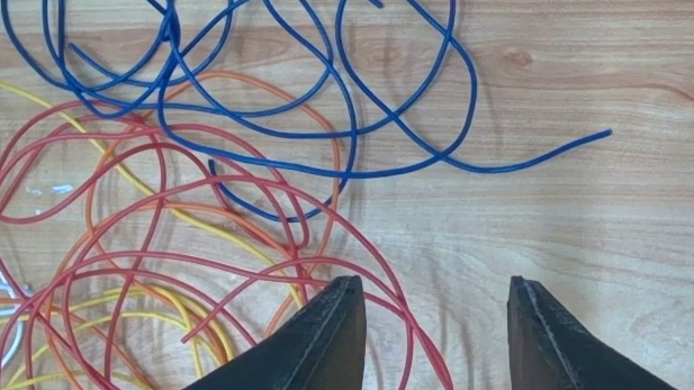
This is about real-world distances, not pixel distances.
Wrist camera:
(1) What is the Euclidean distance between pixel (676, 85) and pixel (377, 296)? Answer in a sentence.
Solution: Pixel (377, 296) lies at a distance from pixel (676, 85) of about 118 millimetres.
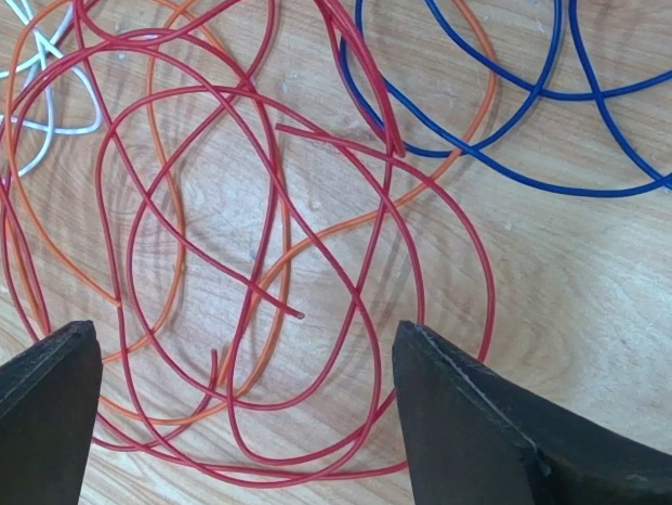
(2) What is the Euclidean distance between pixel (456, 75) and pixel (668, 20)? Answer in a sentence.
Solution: Pixel (668, 20) lies at a distance from pixel (456, 75) of about 53 millimetres.
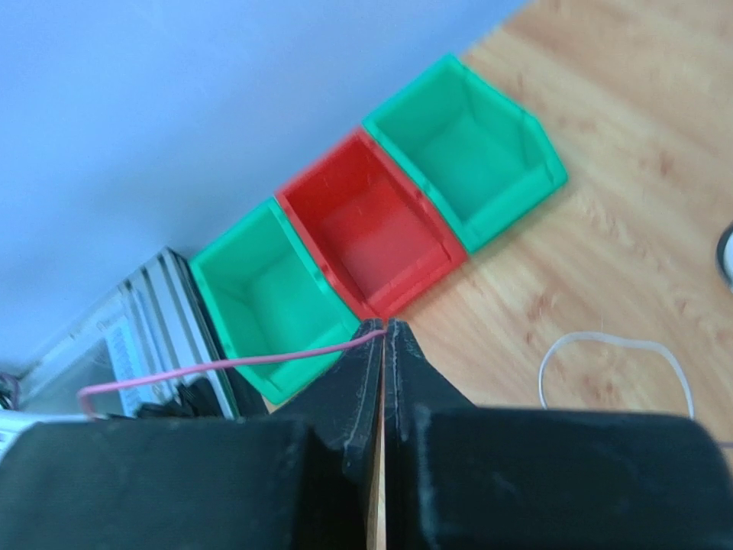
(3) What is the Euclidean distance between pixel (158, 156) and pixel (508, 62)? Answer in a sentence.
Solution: Pixel (508, 62) lies at a distance from pixel (158, 156) of about 433 millimetres.
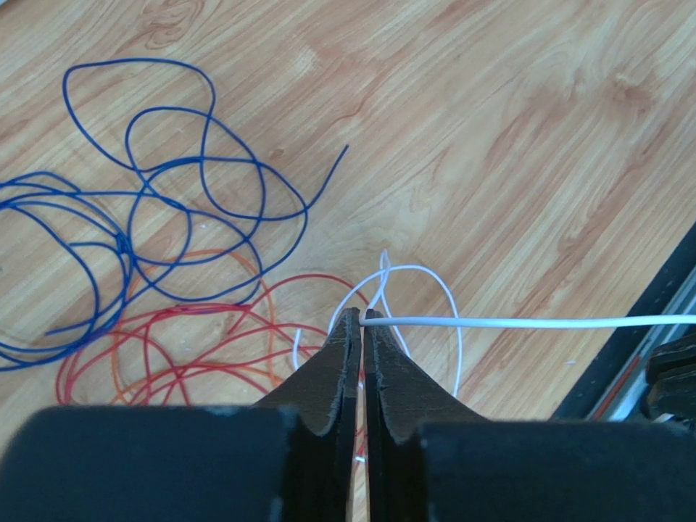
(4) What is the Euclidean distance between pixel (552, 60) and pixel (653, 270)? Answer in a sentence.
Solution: Pixel (653, 270) lies at a distance from pixel (552, 60) of about 182 millimetres.
